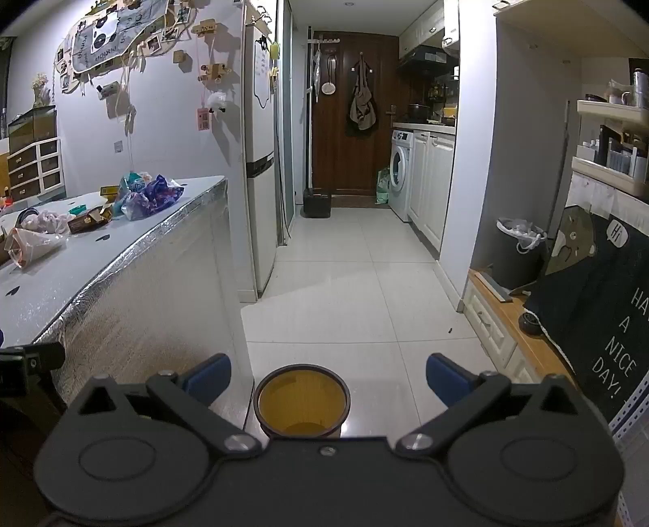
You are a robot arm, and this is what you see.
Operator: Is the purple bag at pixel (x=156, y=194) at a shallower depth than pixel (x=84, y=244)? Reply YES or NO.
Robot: NO
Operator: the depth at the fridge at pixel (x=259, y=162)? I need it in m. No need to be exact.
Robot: Around 1.3 m
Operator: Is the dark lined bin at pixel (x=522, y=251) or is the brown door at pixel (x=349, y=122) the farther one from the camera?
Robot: The brown door
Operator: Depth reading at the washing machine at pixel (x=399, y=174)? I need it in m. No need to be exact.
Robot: Around 2.6 m
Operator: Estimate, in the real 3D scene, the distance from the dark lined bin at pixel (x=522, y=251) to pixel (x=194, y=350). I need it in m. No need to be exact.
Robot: Around 1.2 m
